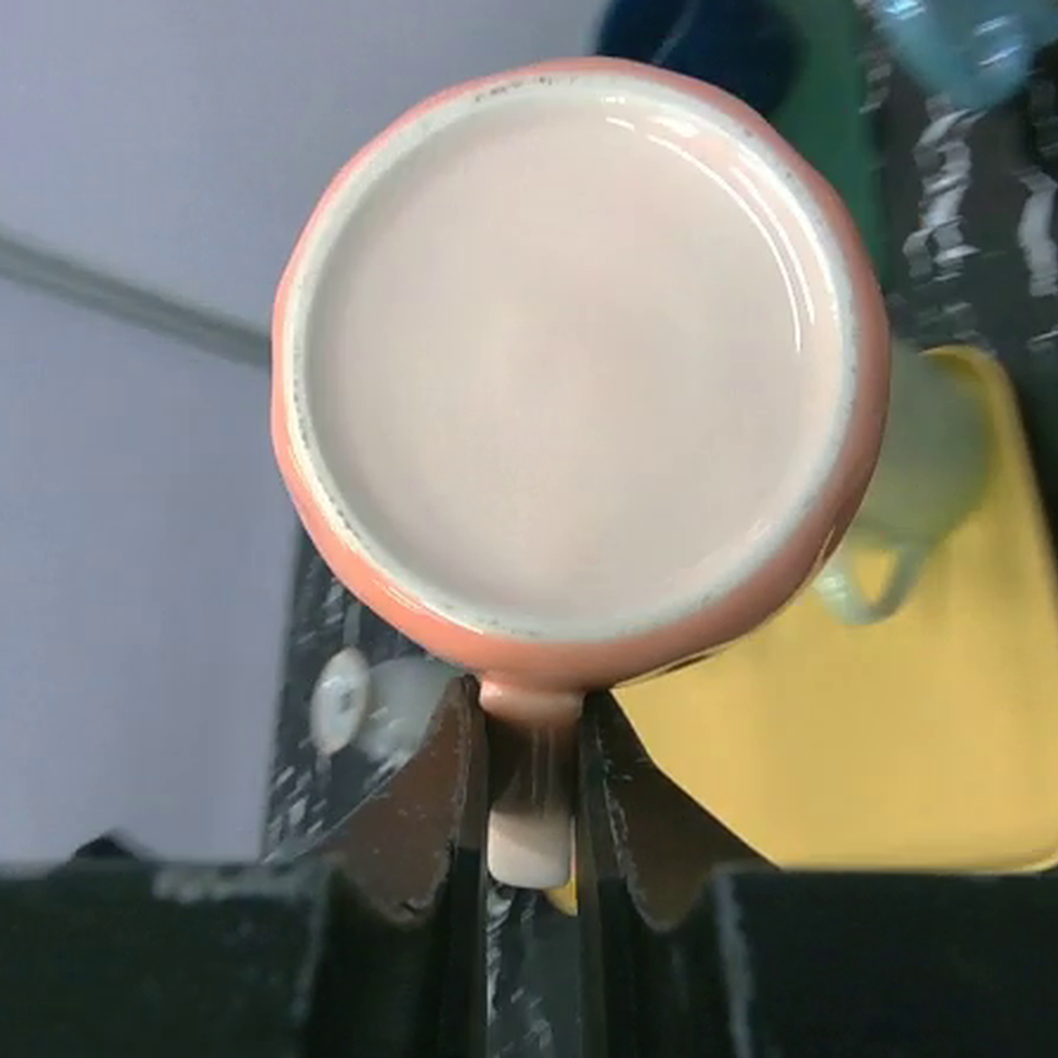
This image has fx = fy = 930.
The blue mug at <969, 48> stays put; to reach it, must the cream mug at <583, 344> move farther from the camera or closer to it?
(A) farther (B) closer
A
Which side of the image should the blue mug at <969, 48> move toward to become horizontally centred?
(A) left (B) right
A
To place the cream mug at <583, 344> at the blue mug at <969, 48>, which direction across the image would it travel, left or right?
(A) left (B) right
B
Is the cream mug at <583, 344> broader than 3 centimeters?
(A) Yes (B) No
A
I need the yellow tray at <921, 739> at the cream mug at <583, 344>. Do I move it left or right in the picture?
(A) left (B) right
A
The yellow tray at <921, 739> is staying where it is; to get the cream mug at <583, 344> there, must it go farther from the camera or closer to it?
(A) closer (B) farther
B
Which direction on screen, down or up, brings the cream mug at <583, 344> to the blue mug at <969, 48>?
(A) up (B) down
A
